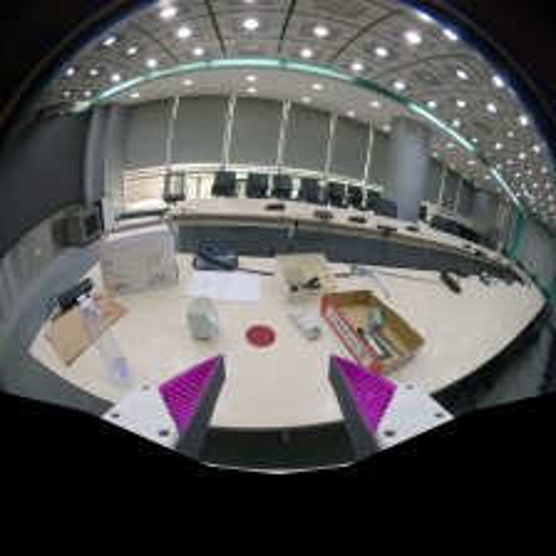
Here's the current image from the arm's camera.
Question: Is it the case that the spot at column 125, row 296 is closer to the camera than the spot at column 219, row 234?
(a) No (b) Yes
Answer: (b) Yes

Question: What's the z-distance of the dark red disc located at column 261, row 336 from the camera?
(a) 30.4 centimetres (b) 63.8 centimetres
Answer: (b) 63.8 centimetres

Question: So how far away from us is the spot at column 98, row 301 in this picture?
(a) 122.3 centimetres (b) 62.2 centimetres
Answer: (b) 62.2 centimetres

Question: How far does the tan cardboard box located at column 373, row 323 lie from the point of view of this shot?
(a) 16.2 centimetres (b) 68.7 centimetres (c) 26.2 centimetres (d) 42.4 centimetres
Answer: (b) 68.7 centimetres

Question: How far away does the bench located at column 448, row 343 sit from the point where this was shot?
(a) 130.1 centimetres (b) 64.7 centimetres (c) 32.1 centimetres
Answer: (b) 64.7 centimetres

